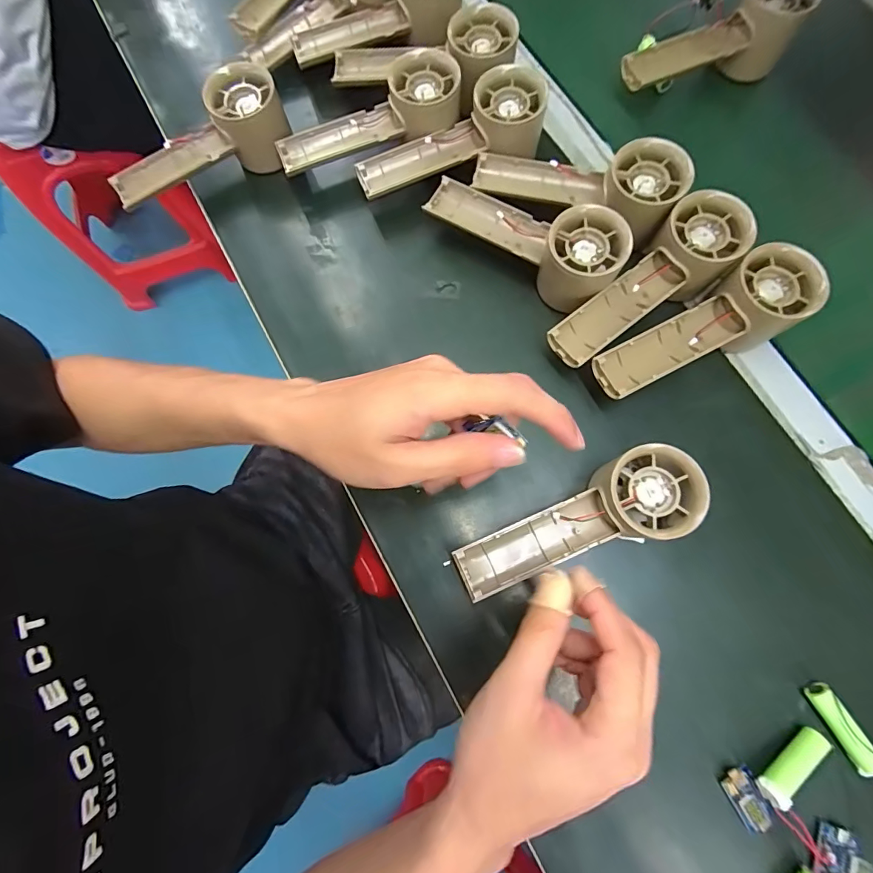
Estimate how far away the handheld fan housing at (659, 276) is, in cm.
31.9
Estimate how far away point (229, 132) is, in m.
0.34
